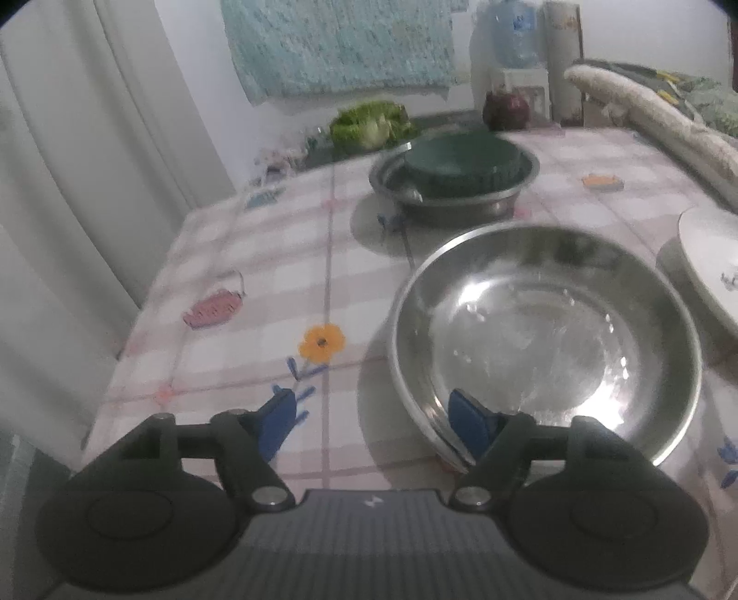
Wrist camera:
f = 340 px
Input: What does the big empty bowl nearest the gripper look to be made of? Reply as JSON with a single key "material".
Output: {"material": "metal"}
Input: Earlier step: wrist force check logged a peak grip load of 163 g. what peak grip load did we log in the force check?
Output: 163 g
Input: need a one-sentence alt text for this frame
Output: A gripper faces a table with a checked cloth, holding metal bowls, a green bowl and some vegetables.
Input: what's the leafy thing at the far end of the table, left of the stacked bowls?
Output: a head of leafy greens, like lettuce
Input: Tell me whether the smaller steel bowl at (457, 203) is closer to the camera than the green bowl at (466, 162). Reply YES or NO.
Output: YES
